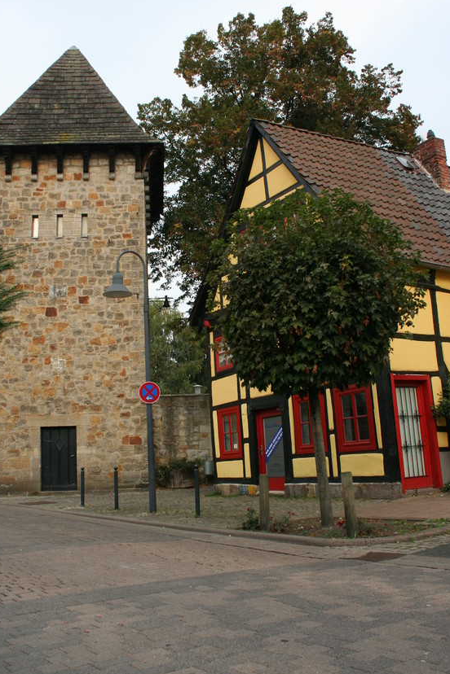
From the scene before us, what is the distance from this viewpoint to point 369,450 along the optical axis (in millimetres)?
13767

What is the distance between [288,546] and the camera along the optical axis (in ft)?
29.3

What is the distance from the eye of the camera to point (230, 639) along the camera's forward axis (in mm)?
4632

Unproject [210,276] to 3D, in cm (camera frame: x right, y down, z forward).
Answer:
(-21, -89, 1015)

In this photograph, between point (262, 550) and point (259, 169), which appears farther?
point (259, 169)

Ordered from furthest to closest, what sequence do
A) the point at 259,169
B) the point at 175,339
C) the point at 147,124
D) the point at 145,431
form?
the point at 175,339 → the point at 147,124 → the point at 145,431 → the point at 259,169

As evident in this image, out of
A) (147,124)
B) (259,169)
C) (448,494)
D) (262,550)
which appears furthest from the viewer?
(147,124)

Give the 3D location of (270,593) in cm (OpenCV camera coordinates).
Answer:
(38, 218, 601)

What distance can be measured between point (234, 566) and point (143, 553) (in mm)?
1547

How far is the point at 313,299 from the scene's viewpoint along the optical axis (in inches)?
372

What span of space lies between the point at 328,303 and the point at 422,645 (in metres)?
5.51

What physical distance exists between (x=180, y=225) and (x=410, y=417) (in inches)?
455

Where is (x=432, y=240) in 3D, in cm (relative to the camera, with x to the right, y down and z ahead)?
(471, -220, 1586)

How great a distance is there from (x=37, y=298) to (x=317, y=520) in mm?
13034

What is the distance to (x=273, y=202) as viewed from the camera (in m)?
10.2

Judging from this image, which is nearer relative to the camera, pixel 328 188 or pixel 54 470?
pixel 328 188

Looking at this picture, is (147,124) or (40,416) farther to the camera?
(147,124)

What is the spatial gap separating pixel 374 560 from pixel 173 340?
38.8 meters

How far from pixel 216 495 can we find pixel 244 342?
31.8 ft

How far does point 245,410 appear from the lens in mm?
18365

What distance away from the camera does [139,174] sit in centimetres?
2186

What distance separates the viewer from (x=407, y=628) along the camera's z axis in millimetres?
4736

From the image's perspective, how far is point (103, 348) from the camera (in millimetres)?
20933
